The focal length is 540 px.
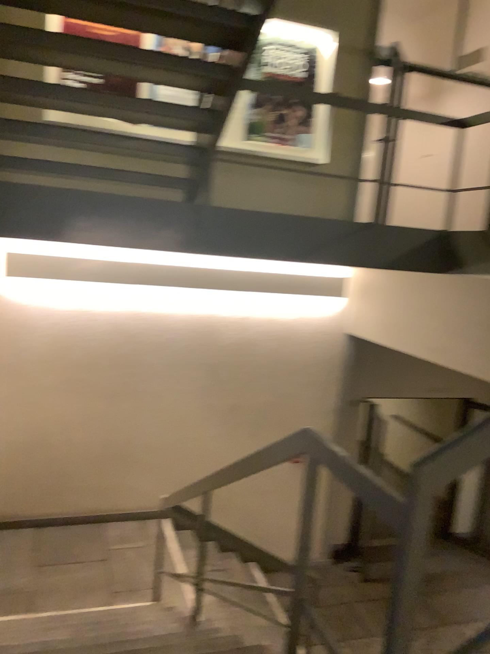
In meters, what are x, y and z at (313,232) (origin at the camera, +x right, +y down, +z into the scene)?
(0.54, -0.67, 4.20)

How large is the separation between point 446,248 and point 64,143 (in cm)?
308

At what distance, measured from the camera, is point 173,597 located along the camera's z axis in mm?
4344

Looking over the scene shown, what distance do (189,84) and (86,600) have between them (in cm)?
399

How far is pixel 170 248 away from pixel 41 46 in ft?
5.09

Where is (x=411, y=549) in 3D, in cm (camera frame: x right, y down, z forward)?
(39, 53, 127)

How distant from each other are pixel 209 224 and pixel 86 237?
86 centimetres

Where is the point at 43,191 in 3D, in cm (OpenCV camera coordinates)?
(-132, -84, 357)

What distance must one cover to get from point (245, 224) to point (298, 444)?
7.64 feet

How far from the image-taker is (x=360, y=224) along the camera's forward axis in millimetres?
4332

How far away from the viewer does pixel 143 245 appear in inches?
152

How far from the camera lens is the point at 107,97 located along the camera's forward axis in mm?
3029

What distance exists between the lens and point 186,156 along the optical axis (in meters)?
3.56

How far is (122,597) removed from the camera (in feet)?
14.8

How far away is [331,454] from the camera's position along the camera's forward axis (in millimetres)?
1801

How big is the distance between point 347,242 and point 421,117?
112 centimetres

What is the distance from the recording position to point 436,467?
119cm

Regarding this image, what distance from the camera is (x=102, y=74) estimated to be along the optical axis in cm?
288
